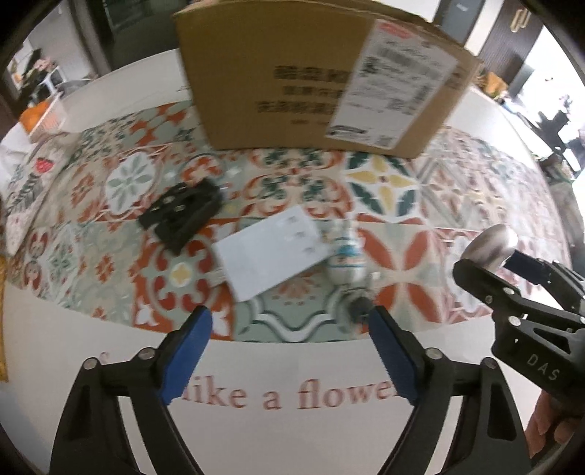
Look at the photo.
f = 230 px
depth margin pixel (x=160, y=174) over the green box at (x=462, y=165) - not found
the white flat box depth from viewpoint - 16 cm
